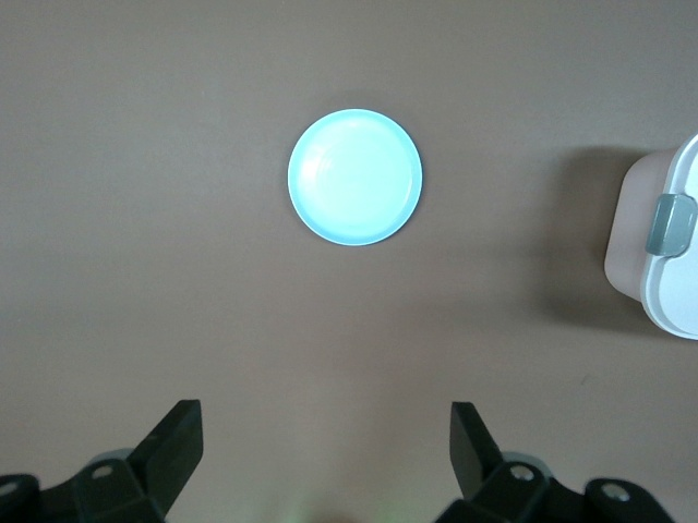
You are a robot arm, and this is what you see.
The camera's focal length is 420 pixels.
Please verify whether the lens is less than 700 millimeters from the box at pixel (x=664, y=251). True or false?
true
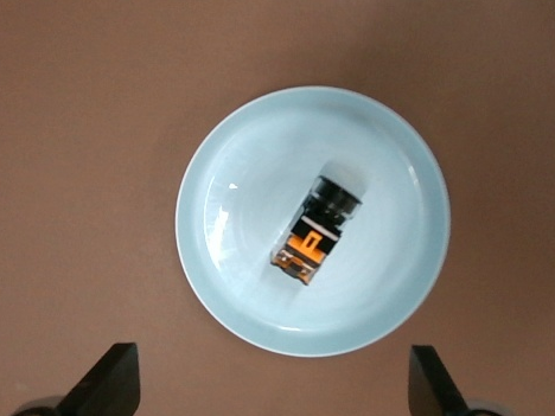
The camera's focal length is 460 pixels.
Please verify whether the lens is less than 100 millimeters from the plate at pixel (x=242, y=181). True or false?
false
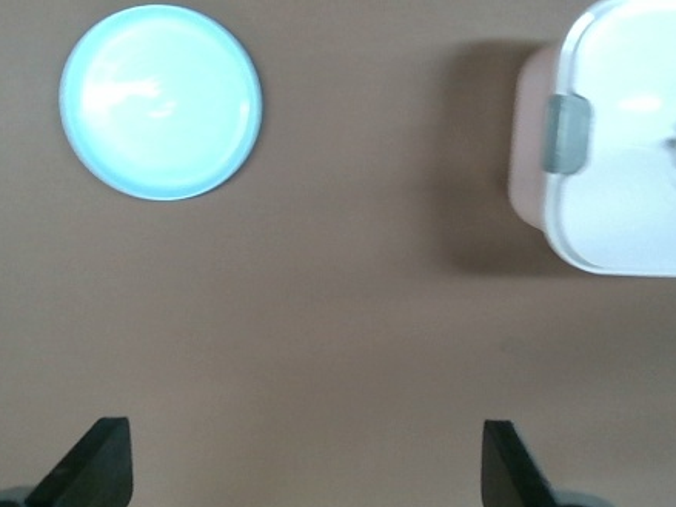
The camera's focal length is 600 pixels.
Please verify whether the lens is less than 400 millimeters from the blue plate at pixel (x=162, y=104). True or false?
false
